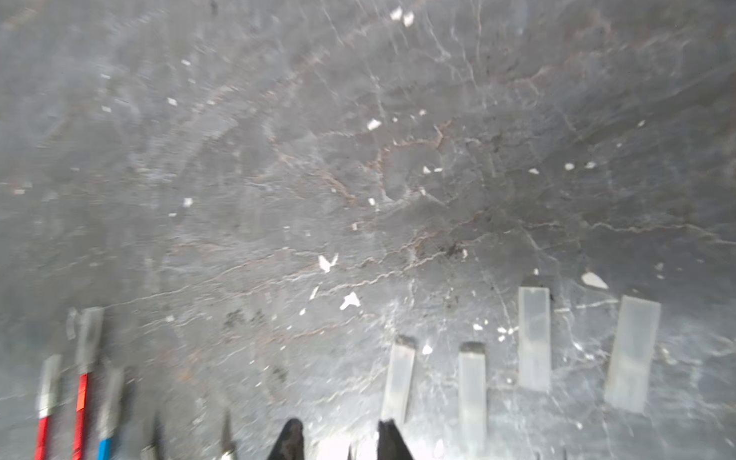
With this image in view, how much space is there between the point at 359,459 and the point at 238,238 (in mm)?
140

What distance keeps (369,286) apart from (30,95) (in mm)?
362

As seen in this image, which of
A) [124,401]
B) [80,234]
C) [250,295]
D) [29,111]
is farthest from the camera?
[29,111]

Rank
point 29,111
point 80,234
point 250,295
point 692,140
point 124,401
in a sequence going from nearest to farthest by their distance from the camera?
point 692,140, point 250,295, point 124,401, point 80,234, point 29,111

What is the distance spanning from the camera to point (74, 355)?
0.26 meters

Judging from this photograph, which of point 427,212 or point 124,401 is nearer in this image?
point 427,212

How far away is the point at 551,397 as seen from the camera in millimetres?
153

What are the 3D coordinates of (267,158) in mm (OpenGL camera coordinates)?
(-63, 41, -205)

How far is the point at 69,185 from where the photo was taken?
26.9cm

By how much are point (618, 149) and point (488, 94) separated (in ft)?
0.19

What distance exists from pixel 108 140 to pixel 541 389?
0.33 meters

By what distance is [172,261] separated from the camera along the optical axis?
228mm

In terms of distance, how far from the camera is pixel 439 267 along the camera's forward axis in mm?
171

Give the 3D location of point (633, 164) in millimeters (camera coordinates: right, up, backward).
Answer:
(109, 25, -148)

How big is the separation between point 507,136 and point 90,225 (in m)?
0.31

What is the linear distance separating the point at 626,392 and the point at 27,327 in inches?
17.24

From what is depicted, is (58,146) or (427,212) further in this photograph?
(58,146)

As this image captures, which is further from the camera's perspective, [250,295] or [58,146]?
[58,146]

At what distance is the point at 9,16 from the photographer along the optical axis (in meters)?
0.31

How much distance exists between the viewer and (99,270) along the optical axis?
0.829ft

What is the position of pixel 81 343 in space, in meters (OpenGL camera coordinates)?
(-0.221, -0.081, -0.240)

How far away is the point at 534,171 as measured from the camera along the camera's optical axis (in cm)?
16.0

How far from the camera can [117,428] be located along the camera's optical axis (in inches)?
9.39
